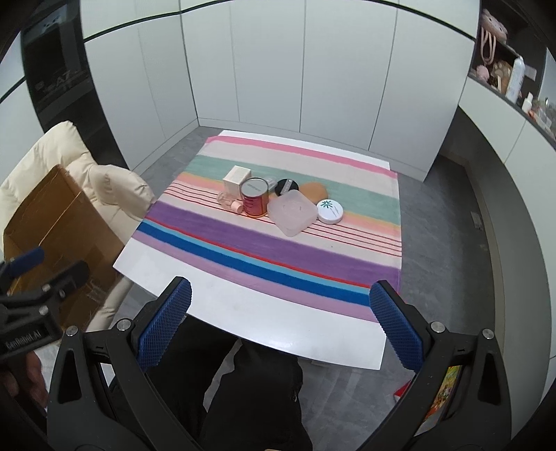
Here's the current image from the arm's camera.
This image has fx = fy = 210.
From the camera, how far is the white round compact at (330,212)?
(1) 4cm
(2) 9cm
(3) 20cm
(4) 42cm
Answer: 4
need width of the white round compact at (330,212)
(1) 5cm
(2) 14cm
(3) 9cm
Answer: 1
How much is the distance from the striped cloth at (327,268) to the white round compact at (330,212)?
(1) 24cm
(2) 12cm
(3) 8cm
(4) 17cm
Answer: 2
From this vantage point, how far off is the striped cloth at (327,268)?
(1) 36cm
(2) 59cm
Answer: 1
